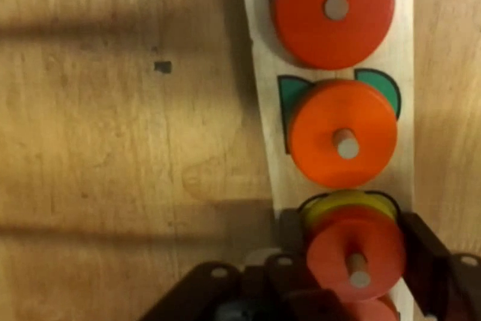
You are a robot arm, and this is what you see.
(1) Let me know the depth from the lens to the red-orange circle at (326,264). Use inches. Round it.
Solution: 6 in
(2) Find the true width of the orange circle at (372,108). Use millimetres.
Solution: 35 mm
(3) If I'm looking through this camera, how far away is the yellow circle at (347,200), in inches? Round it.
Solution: 6 in
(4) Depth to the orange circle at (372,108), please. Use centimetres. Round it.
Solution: 14 cm
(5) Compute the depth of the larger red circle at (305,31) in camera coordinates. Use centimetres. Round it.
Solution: 13 cm
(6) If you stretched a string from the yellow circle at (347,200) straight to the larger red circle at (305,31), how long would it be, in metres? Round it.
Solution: 0.06 m
